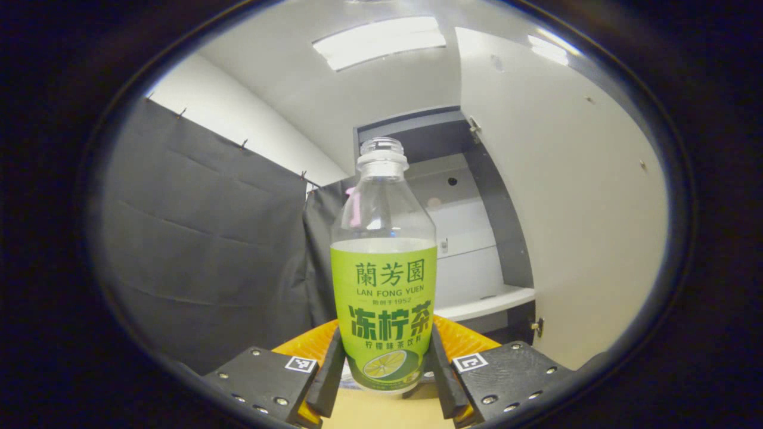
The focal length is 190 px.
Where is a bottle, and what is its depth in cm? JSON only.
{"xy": [382, 230], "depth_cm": 9.0}
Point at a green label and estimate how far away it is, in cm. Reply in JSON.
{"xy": [382, 280], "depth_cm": 8.3}
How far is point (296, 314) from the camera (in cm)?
88.6
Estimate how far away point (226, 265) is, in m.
0.70
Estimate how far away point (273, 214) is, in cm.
112.2
